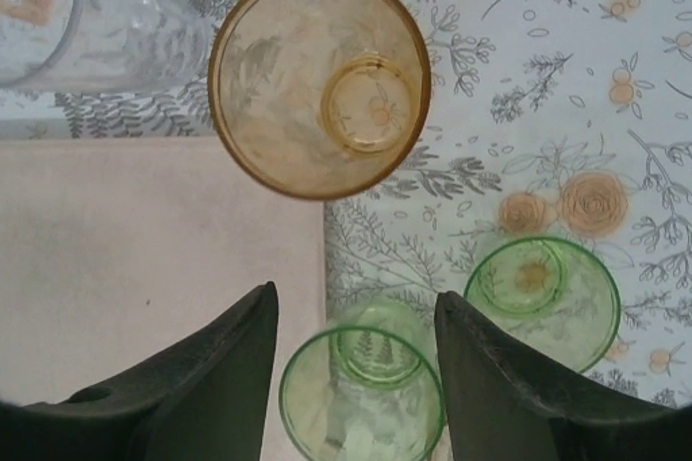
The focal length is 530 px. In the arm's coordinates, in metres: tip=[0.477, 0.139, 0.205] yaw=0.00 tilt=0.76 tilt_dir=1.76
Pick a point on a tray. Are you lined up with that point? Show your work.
Tray: pixel (103, 261)
Going straight down, the gripper lands at: (413, 224)
Error right in the picture: about -0.214 m
Error up in the picture: about -0.031 m
Picture right, in the arm's axes = (cos(yaw), sin(yaw)) = (cos(0.00), sin(0.00)) = (1.000, 0.000)
Picture up, in the arm's axes = (-sin(yaw), cos(yaw)) = (0.000, 1.000)
Move = error right * picture right + error up * picture up = -0.214 * (1.000, 0.000) + (-0.031) * (0.000, 1.000) = (-0.214, -0.031) m
New position = tip + move = (0.477, 0.139) + (-0.214, -0.031) = (0.263, 0.108) m
Distance to move = sqrt((-0.214)^2 + (-0.031)^2) = 0.216 m
Lined up (within 0.02 m)? 0.216 >= 0.02, so no
